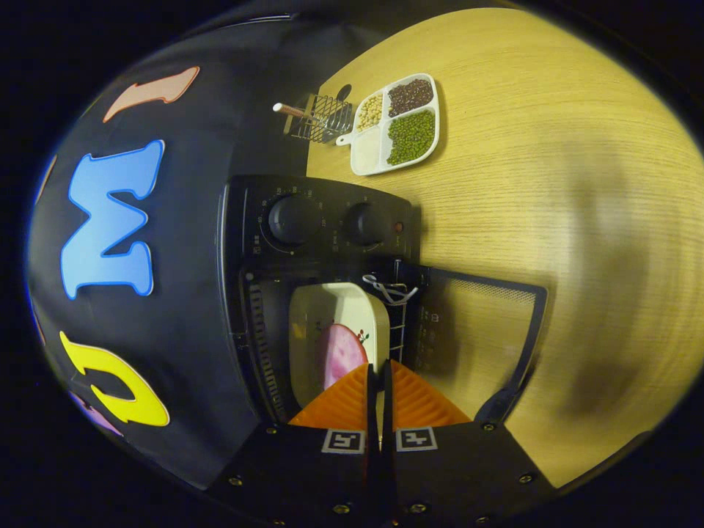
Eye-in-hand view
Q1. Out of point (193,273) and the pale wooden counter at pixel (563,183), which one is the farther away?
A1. point (193,273)

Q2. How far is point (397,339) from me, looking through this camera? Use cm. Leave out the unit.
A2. 20.2

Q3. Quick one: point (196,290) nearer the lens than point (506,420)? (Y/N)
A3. N

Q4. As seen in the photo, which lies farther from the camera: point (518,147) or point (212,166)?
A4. point (212,166)

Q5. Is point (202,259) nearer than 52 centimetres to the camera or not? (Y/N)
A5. Y

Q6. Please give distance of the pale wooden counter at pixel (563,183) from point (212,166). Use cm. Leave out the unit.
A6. 53.7

